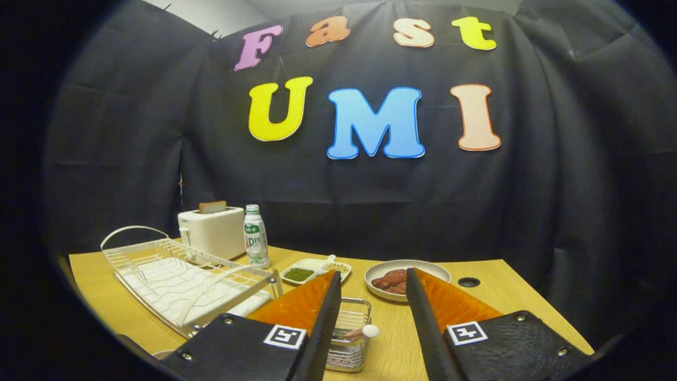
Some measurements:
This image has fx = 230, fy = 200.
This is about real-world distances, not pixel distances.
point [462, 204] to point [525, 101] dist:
514 mm
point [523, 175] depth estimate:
577 mm
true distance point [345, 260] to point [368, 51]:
905 mm
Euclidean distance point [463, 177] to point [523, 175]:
230 mm
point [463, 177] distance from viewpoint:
659 mm
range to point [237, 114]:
915 mm
